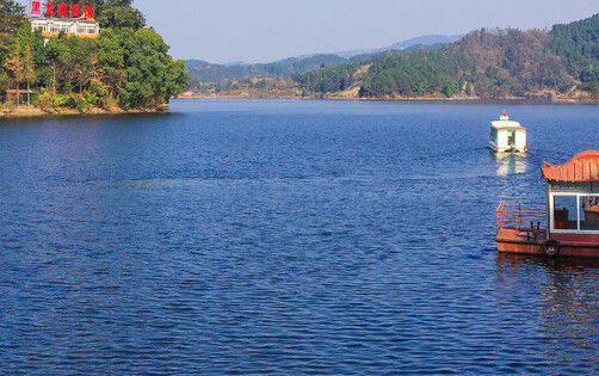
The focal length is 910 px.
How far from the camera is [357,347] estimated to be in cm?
3304

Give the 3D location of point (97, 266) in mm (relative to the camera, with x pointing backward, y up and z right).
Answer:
(-46909, -4105, -10516)

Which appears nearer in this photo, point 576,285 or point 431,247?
point 576,285

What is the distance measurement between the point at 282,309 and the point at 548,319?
10589 mm

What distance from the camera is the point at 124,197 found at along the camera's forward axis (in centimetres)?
7498

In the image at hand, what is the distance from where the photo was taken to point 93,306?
127 feet

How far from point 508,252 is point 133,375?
27427 mm

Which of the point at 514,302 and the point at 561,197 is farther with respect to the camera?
the point at 561,197

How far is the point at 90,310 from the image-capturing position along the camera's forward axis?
37.8m

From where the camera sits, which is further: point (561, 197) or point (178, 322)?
point (561, 197)

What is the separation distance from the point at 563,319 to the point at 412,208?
3269 cm

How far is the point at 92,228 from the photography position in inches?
2323

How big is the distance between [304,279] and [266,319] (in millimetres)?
7872

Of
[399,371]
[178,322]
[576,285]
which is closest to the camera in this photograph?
[399,371]

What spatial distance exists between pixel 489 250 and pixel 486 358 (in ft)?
71.2

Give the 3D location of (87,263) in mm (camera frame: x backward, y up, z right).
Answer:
(-47831, -4004, -11240)

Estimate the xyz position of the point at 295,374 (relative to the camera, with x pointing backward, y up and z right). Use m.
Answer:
(-29.91, -5.95, -0.20)

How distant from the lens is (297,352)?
3225 centimetres

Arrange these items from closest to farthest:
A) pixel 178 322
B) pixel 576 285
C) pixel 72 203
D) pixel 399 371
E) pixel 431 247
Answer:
1. pixel 399 371
2. pixel 178 322
3. pixel 576 285
4. pixel 431 247
5. pixel 72 203

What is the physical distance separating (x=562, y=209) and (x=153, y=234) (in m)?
24.2

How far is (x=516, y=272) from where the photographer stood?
4715cm

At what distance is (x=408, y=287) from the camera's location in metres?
43.3

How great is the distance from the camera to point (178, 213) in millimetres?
67026
